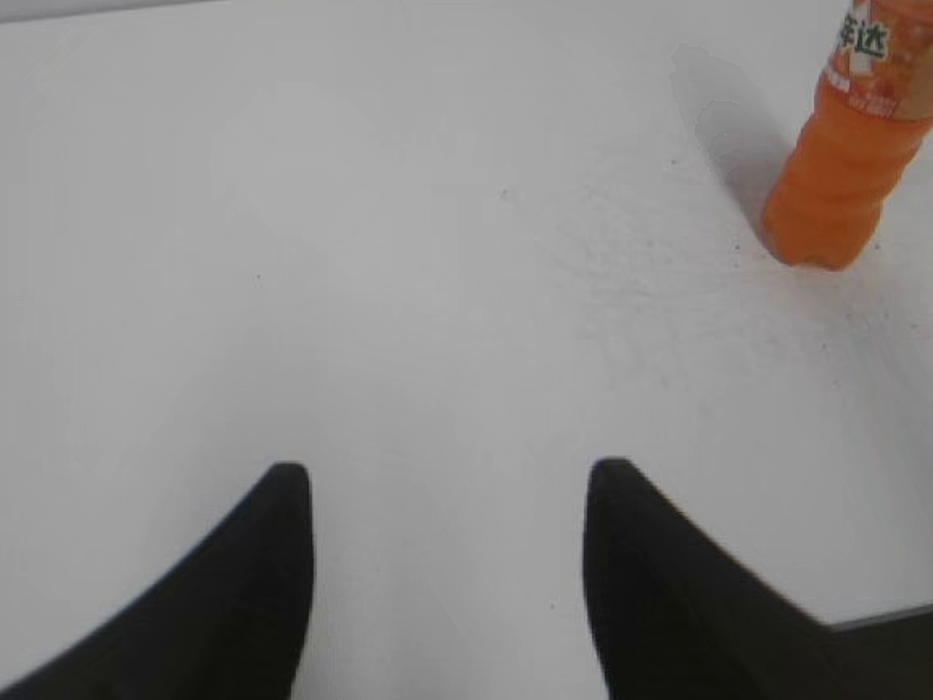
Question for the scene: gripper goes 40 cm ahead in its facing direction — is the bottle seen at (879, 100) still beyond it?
No.
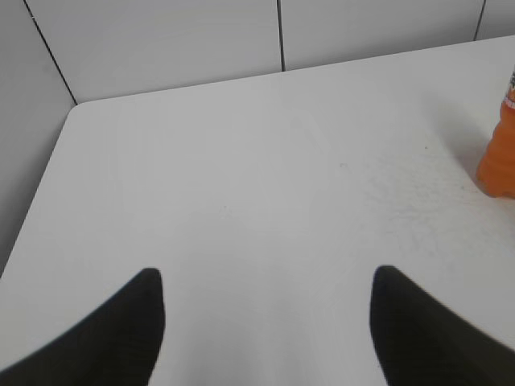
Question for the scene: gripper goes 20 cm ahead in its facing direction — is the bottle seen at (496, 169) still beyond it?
Yes.
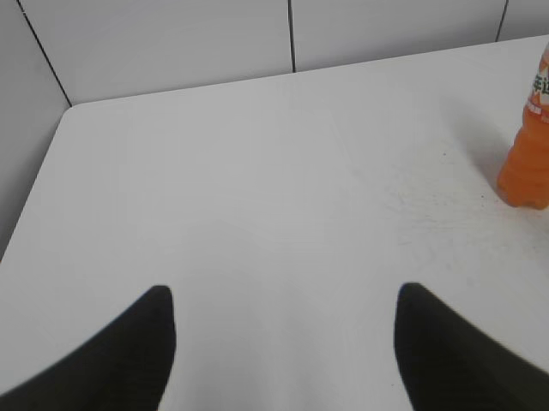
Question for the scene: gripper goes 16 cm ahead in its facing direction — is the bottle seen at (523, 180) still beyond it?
Yes.
